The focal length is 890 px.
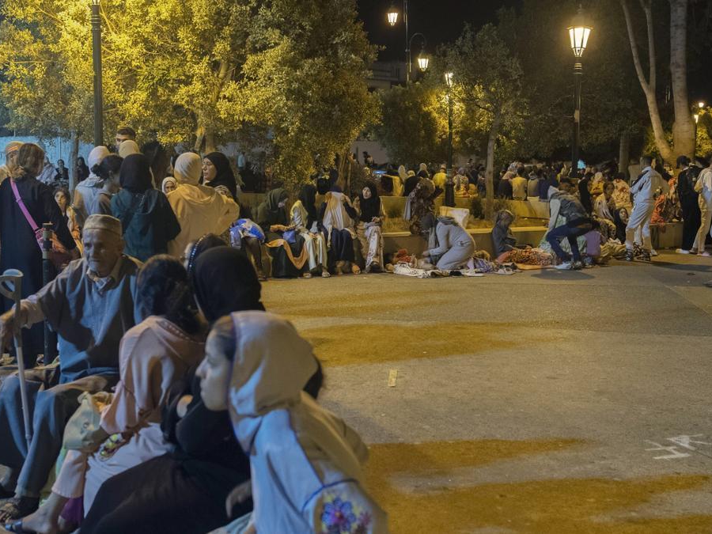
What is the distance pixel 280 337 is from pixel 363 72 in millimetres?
12915

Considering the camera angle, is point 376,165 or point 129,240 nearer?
point 129,240

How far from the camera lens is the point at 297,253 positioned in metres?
13.1

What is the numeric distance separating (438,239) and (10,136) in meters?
25.2

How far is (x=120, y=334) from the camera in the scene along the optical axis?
15.0ft

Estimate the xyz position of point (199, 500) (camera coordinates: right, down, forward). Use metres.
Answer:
(-0.57, 0.85, 3.25)

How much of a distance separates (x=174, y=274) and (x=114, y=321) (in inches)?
35.4

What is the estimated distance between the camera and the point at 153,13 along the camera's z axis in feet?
44.7

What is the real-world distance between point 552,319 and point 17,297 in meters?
6.70

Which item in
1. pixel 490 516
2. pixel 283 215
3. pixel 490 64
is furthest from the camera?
pixel 490 64

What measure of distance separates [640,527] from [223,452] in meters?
2.32

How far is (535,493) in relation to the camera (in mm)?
4843

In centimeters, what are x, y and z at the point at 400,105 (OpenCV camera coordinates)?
(160, -577, 3170)

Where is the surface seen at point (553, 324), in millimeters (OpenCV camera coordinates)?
(2149, 629, 9619)

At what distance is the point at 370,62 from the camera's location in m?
15.9

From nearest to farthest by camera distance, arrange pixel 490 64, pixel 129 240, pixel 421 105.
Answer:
pixel 129 240 → pixel 490 64 → pixel 421 105

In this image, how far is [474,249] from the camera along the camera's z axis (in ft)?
45.0

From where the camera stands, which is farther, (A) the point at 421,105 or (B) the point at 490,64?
(A) the point at 421,105

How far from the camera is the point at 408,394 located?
6808 mm

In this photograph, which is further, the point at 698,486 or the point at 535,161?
the point at 535,161

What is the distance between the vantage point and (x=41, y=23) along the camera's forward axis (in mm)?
17666

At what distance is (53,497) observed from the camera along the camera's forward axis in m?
4.00

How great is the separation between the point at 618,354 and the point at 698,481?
323 cm
